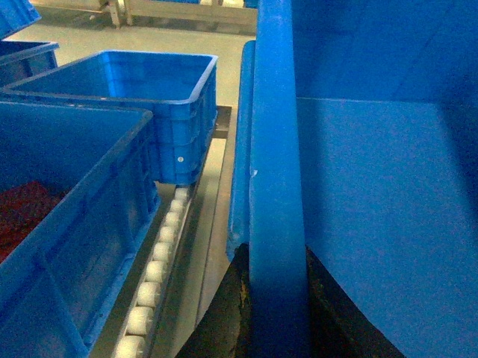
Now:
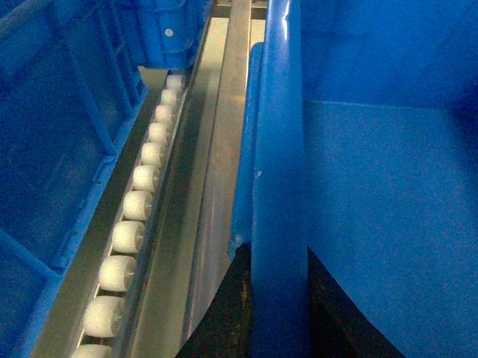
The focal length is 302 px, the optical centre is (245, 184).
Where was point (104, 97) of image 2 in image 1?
[132, 209]
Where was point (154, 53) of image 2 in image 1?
[168, 173]
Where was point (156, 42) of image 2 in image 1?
[170, 165]
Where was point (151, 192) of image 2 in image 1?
[160, 283]
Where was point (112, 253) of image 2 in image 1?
[126, 334]
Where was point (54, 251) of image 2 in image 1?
[85, 330]
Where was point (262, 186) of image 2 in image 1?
moved
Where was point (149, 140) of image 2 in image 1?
[159, 241]
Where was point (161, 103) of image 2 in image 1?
[170, 211]
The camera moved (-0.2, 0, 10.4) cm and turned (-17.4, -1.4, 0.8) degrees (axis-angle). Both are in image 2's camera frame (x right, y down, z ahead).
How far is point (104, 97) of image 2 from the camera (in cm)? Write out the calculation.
Same point in image 1: (132, 209)
Lens distortion: small
Corrected for the turn = (132, 209) rotated by (17.4, 1.4, -0.8) degrees = (138, 118)
Disparity in x = 138 - 104 = 34 px
Pixels from centre = 138 - 245 = -107 px
Depth = (focal length * move right - pixels from centre * move ahead) / disparity = (302 * (-0.2) - (-107) * 10.4) / 34 = (-60.4 - (-1112.8)) / 34 = 1052.4 / 34 = 31.0 cm
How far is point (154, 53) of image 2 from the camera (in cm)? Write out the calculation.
Same point in image 1: (168, 173)
Lens distortion: small
Corrected for the turn = (168, 173) rotated by (17.4, 1.4, -0.8) degrees = (171, 79)
Disparity in y = 79 - 53 = 26 px
Pixels from centre = 79 - 184 = -105 px
Depth = (focal length * move down - pixels from centre * move ahead) / disparity = (302 * 0 - (-105) * 10.4) / 26 = (0 - (-1092)) / 26 = 1092 / 26 = 42.0 cm
